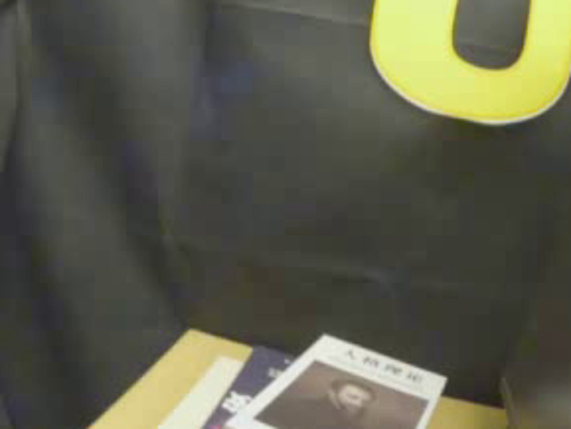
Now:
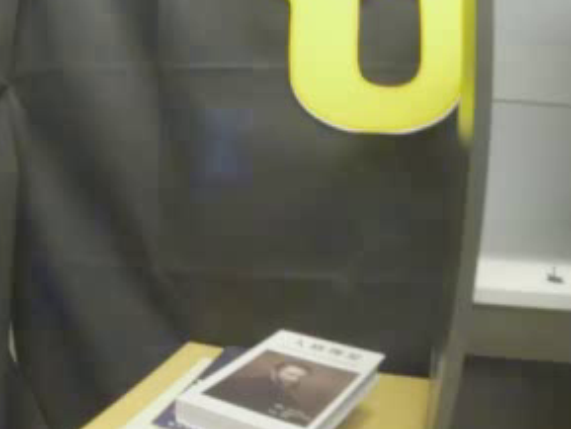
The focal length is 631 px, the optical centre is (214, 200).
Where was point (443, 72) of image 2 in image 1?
[547, 62]
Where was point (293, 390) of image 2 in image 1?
[361, 419]
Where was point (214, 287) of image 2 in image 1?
[233, 270]
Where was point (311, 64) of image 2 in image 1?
[397, 26]
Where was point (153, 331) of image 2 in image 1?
[152, 313]
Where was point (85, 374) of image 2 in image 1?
[62, 356]
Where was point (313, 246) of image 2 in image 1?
[361, 235]
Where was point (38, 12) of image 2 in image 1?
out of view
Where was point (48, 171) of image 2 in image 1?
[52, 108]
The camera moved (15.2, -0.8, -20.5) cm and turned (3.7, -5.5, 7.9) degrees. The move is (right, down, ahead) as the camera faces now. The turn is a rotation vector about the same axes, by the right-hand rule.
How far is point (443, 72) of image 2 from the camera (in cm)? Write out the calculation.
Same point in image 1: (547, 62)
Lens distortion: too large to triangulate
Depth ≈ 101.9 cm
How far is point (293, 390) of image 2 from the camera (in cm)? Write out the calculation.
Same point in image 1: (361, 419)
Lens distortion: too large to triangulate
Depth ≈ 80.4 cm
